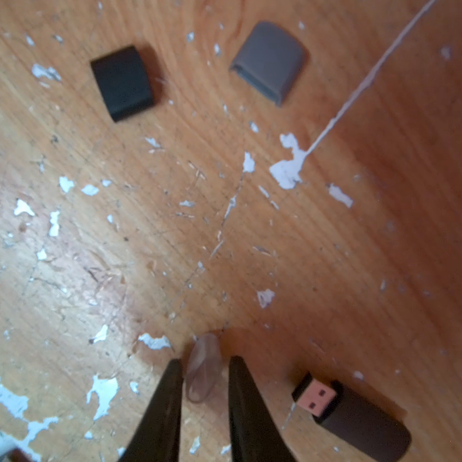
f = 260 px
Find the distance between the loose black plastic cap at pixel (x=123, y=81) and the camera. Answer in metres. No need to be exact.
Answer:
About 0.08 m.
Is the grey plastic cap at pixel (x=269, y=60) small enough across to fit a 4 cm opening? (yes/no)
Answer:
Yes.
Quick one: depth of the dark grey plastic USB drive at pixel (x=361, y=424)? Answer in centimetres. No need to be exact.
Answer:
About 10 cm.
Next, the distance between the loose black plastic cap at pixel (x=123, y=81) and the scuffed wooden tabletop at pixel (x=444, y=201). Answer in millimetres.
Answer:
About 116 mm.
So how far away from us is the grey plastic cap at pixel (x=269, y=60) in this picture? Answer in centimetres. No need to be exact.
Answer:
About 8 cm.
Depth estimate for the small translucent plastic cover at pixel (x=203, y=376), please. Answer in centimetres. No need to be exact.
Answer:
About 10 cm.
